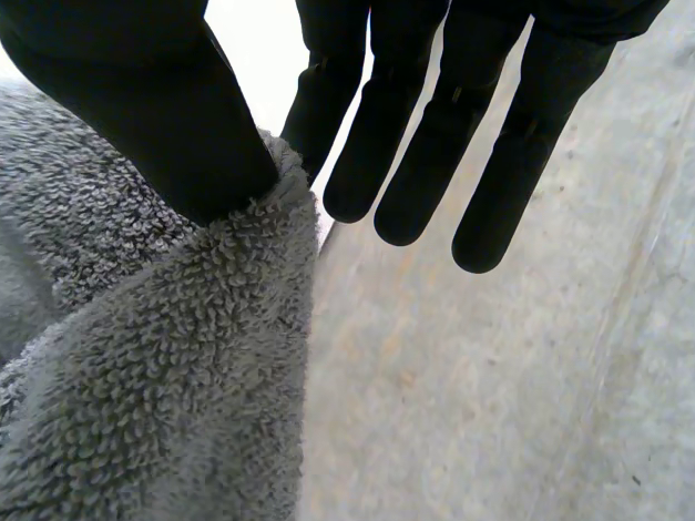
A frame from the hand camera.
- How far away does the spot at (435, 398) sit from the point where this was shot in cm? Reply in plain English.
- Around 68.8 cm.
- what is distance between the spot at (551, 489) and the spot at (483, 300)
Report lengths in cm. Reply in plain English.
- Around 27.4 cm, point to point.
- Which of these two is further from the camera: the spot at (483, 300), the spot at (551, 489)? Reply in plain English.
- I think the spot at (483, 300).
